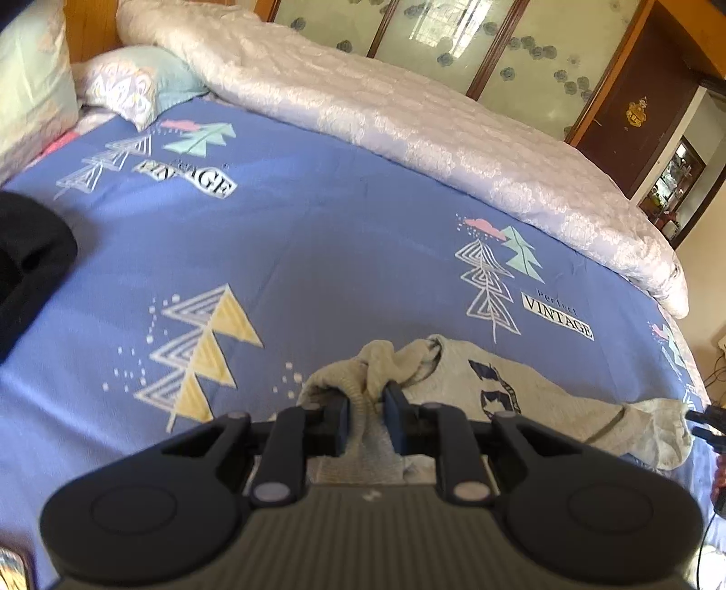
The spot at pixel 502,36 is at a depth of 50.4 inches.
As far as I can tell, the spot at pixel 279,133 is 20.9 inches from the camera.
Ranking the spot at pixel 497,41 and the spot at pixel 316,232 by depth, the farther comes out as the spot at pixel 497,41.
The distance from the camera to the spot at pixel 474,444 is 3.1 inches.
In the depth comparison of the spot at pixel 641,473 and the spot at pixel 307,256, the closer one is the spot at pixel 641,473.
